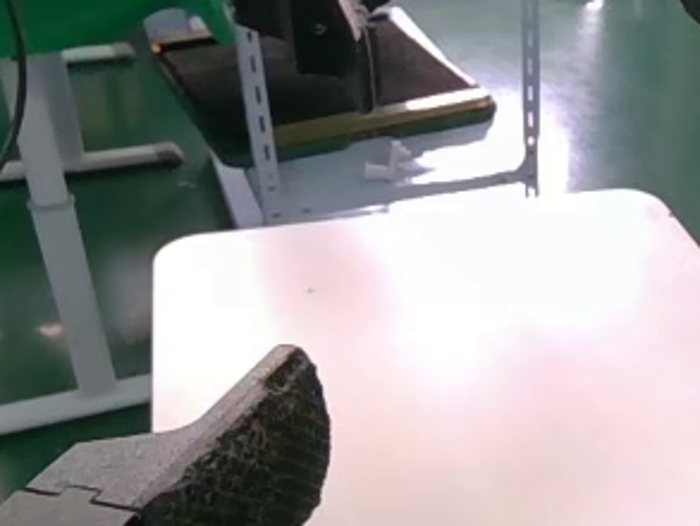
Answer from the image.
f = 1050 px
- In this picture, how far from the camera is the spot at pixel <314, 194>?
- 61.5 in
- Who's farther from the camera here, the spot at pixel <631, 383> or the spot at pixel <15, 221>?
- the spot at pixel <15, 221>
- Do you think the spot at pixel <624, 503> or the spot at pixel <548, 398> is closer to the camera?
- the spot at pixel <624, 503>
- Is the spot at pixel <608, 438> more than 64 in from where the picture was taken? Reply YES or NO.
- NO
